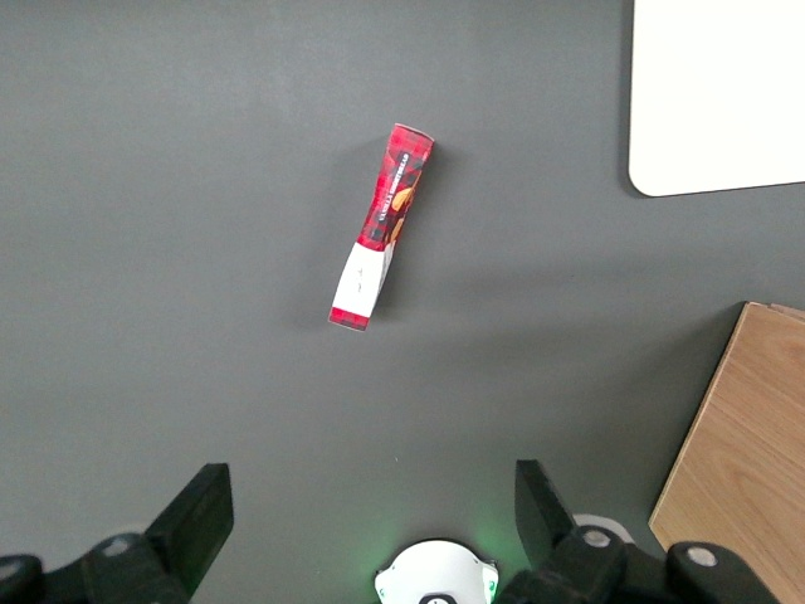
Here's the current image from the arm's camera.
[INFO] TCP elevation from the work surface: 446 mm
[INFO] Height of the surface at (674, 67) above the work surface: 0 mm
